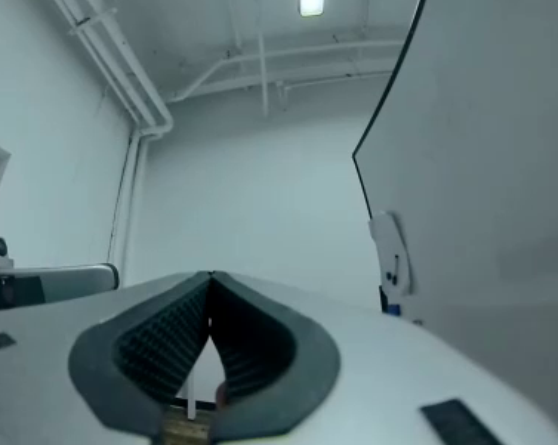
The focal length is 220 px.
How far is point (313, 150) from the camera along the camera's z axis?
7.847 feet

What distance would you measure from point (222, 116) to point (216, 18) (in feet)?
3.825

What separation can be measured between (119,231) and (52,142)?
98.3 cm

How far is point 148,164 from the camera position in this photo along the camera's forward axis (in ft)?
7.358

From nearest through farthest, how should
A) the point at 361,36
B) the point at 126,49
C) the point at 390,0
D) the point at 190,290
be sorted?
the point at 190,290 → the point at 126,49 → the point at 390,0 → the point at 361,36

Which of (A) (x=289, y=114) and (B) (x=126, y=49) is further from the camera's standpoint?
(A) (x=289, y=114)

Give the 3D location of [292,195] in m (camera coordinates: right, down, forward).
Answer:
(0.133, -0.253, 2.229)

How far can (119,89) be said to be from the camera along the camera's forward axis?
1443 mm

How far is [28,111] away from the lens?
68.2cm

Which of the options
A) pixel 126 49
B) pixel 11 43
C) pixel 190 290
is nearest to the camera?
pixel 190 290

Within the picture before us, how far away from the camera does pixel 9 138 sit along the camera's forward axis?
597mm

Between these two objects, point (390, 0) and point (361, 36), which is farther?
point (361, 36)

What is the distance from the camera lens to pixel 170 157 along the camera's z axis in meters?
2.290

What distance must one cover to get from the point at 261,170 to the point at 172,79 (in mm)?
1579

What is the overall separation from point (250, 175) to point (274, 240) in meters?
0.704

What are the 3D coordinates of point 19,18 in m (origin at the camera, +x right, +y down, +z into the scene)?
(-1.530, -1.192, 0.374)

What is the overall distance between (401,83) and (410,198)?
337mm

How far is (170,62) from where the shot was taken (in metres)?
1.991

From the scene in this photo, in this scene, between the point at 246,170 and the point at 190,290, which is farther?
the point at 246,170

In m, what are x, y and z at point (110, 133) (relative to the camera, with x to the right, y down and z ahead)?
(-1.530, -0.767, 1.551)

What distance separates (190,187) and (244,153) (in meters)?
0.708

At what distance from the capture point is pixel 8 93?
508mm

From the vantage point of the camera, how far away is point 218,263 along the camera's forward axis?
78.98 inches
